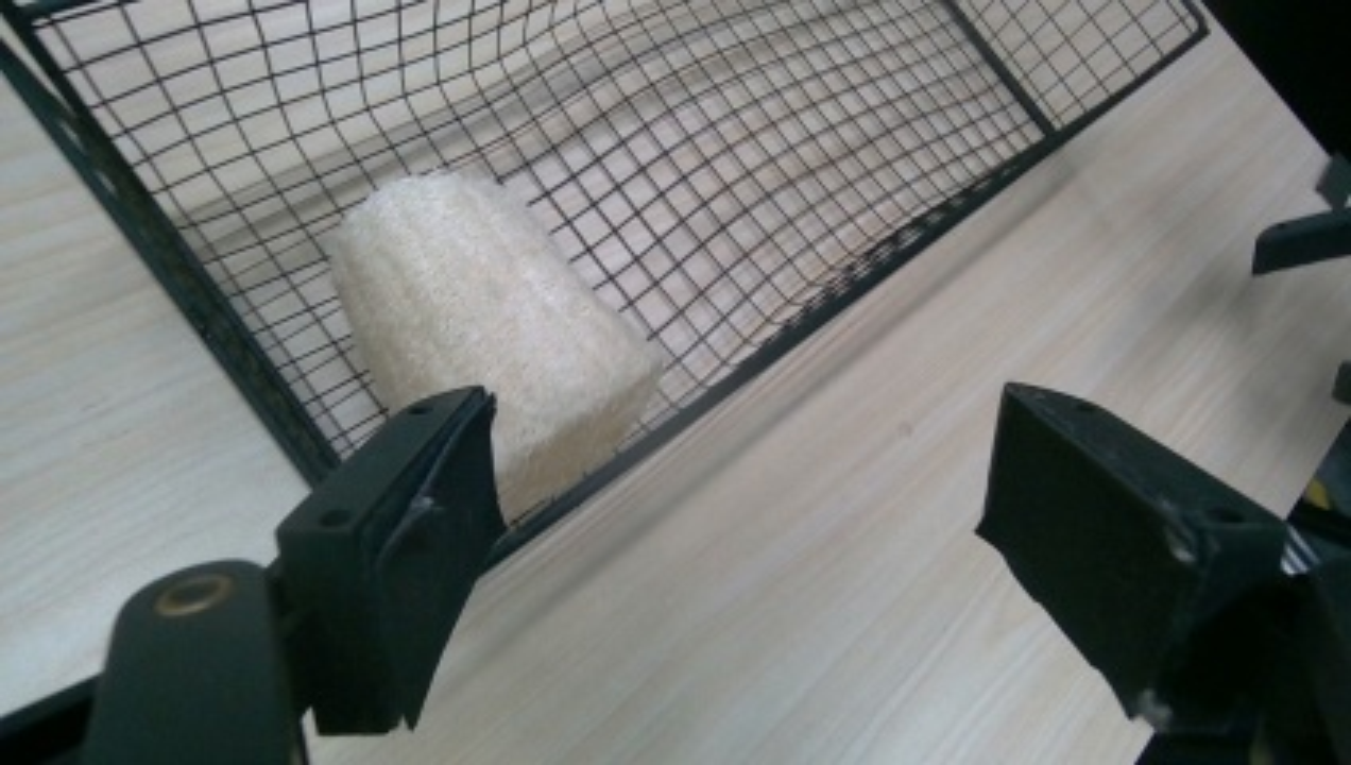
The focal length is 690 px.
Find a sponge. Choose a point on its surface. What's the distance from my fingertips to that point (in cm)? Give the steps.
Where the fingertips would meet: pixel (734, 428), depth ~ 11.4 cm
Sponge: pixel (469, 307), depth ~ 16.1 cm
Ahead = object depth - fingertip depth = 16.1 - 11.4 = 4.7 cm
Right of the fingertips ~ -5.8 cm
Down from the fingertips ~ -2.5 cm
Total distance = sqrt(ahead**2 + right**2 + down**2) = sqrt(4.7**2 + (-5.8)**2 + (-2.5)**2) = 7.9 cm
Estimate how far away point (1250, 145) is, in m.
0.41
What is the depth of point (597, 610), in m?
0.21
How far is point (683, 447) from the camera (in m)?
0.24
